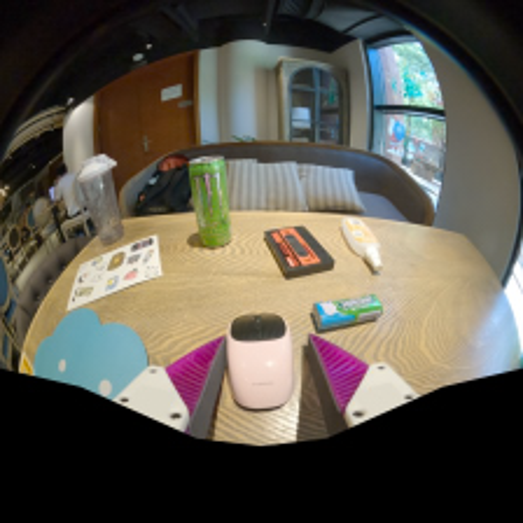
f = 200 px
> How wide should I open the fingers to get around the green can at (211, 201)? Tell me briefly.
Edge to edge, the green can at (211, 201) spans 5.3 centimetres.
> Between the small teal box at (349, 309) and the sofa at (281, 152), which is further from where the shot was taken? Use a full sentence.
Between the sofa at (281, 152) and the small teal box at (349, 309), the greater distance from the camera belongs to the sofa.
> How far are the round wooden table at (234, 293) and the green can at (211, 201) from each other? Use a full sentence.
The distance of the round wooden table at (234, 293) from the green can at (211, 201) is about 14.7 centimetres.
